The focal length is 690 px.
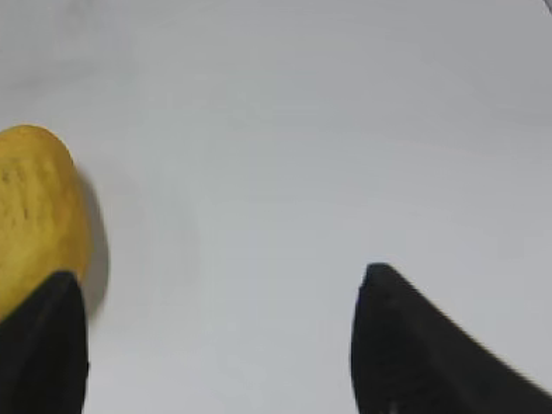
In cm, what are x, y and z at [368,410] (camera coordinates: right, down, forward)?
(1.5, 3.3, 11.5)

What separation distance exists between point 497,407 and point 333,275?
294 millimetres

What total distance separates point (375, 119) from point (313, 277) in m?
0.12

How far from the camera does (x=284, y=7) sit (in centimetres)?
49.1

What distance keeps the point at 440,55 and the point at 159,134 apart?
0.20 metres

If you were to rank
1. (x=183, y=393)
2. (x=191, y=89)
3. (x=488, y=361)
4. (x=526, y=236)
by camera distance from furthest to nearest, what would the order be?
(x=191, y=89) > (x=526, y=236) > (x=183, y=393) > (x=488, y=361)

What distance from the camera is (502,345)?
1.167 feet

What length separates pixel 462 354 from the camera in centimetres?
9.2

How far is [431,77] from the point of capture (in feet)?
1.50

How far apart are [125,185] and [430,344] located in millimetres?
327

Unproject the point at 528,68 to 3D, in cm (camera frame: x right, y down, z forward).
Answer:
(16.5, -9.1, 46.3)

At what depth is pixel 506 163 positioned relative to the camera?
1.374ft

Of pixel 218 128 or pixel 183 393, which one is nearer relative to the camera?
pixel 183 393

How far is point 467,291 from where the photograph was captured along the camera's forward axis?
371 millimetres

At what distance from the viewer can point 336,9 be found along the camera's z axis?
49.1 centimetres

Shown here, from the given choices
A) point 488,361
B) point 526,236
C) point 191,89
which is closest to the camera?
point 488,361

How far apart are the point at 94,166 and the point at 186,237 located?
76 mm

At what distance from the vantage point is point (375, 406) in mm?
110

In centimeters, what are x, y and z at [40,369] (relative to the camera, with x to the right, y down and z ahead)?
(-3.2, 2.2, 9.3)

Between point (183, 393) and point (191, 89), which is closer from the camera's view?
point (183, 393)

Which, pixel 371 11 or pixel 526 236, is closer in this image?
pixel 526 236

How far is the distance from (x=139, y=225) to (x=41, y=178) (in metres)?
0.07

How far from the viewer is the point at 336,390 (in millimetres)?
339
